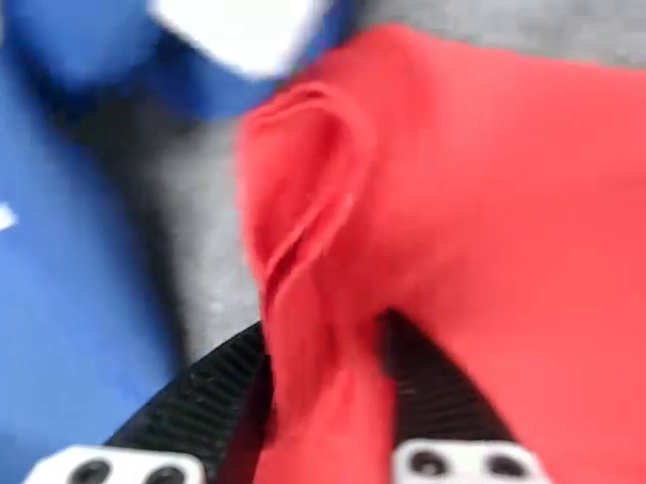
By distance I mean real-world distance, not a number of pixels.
Query: Measure the spot at pixel 488,263 to the spot at pixel 632,146, straight line.
Result: Around 0.039 m.
Query: Roughly how far is the spot at pixel 545,98 from the spot at pixel 469,80 in the actual scene?
Result: Roughly 0.017 m in a straight line.
Query: What distance is the spot at pixel 632,146 from the camera at?
Result: Its depth is about 0.095 m.
Query: Calculate the distance from the spot at pixel 566,134 to the spot at pixel 392,345.
Result: Around 0.059 m, point to point.
